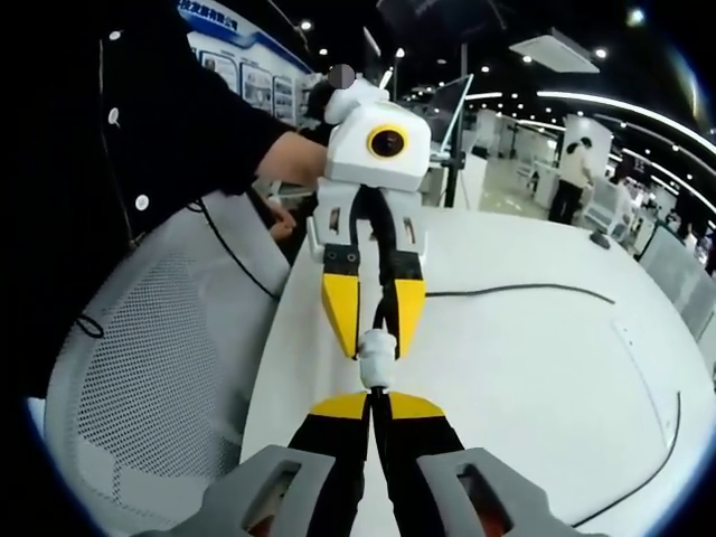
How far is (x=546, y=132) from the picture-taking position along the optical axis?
3384mm

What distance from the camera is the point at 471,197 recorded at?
195.2 centimetres

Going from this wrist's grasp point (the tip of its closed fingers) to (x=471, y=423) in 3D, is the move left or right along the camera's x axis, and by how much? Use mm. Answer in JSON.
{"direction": "right", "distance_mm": 96}

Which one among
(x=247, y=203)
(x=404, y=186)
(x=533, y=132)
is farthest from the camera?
(x=533, y=132)

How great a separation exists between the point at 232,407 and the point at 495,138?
6.25m

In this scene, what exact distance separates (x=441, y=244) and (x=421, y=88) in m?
5.41

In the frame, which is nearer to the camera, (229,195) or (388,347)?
(388,347)

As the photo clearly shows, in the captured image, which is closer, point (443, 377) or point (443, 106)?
point (443, 377)

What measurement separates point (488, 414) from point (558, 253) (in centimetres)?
48.7

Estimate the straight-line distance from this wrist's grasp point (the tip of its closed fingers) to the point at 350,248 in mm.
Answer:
89

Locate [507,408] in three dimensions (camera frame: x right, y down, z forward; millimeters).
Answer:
(145, 136, 185)

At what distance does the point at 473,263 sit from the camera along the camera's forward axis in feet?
1.30

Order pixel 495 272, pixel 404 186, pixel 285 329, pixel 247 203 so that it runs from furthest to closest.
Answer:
1. pixel 495 272
2. pixel 247 203
3. pixel 285 329
4. pixel 404 186

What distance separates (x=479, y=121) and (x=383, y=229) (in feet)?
20.23

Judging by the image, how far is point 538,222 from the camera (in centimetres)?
60.1

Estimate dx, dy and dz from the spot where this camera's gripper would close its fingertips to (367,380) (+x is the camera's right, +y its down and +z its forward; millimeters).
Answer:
(-4, -7, -9)

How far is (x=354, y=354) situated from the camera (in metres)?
0.14

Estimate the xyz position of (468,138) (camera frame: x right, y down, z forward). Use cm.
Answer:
(110.2, -151.8, 208.5)

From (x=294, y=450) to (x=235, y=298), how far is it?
24.1 centimetres

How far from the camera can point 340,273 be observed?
0.15 m

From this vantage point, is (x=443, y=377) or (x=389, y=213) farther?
(x=443, y=377)

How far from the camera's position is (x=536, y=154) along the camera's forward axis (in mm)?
3739

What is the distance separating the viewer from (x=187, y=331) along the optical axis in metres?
0.17

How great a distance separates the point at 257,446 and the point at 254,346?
0.13 m

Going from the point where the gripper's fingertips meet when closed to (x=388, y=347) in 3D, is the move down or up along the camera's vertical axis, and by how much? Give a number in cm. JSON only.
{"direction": "up", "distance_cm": 2.3}

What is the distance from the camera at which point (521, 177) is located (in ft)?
11.87

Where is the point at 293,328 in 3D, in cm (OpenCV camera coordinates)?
(-9.0, 6.2, 27.6)
